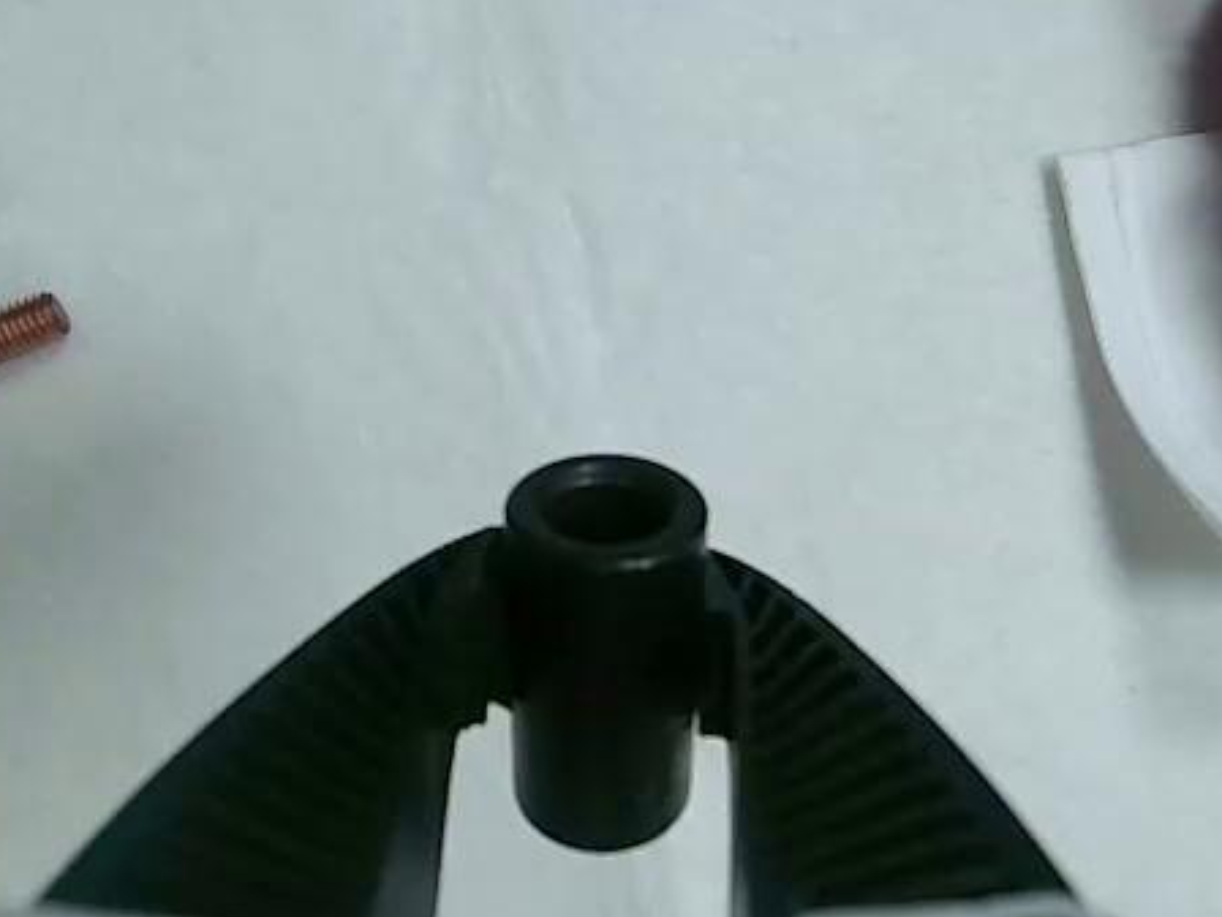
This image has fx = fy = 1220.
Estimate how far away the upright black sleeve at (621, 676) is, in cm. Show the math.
Real span ≈ 4.4 cm
Edges: (618, 455), (624, 847)
Span in the image = √((624 - 618)² + (847 - 455)²) = 392 px
Depth = focal length · real span / span in the image = 1220 · 4.4 / 392 = 13.7 cm
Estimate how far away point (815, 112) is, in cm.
24.9
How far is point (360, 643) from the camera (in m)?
0.114
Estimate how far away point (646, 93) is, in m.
0.246
